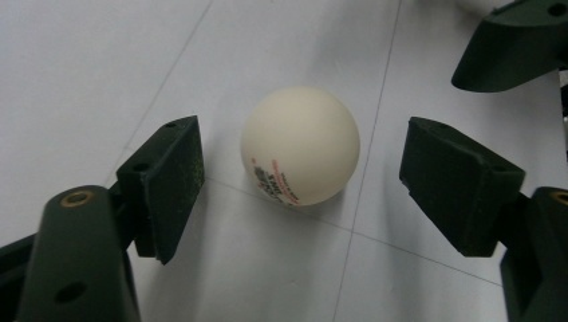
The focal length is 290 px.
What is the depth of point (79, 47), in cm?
11.8
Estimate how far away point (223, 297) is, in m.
0.10
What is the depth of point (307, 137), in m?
0.08
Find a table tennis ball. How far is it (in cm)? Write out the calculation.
Position in the image: (300, 133)
Edges: (241, 146), (359, 146)
Size in pixels = 359 - 241 = 118 px
Real size ≈ 3.7 cm
Depth = focal length · real size / size in pixels = 290 · 3.7 / 118 = 9.1 cm
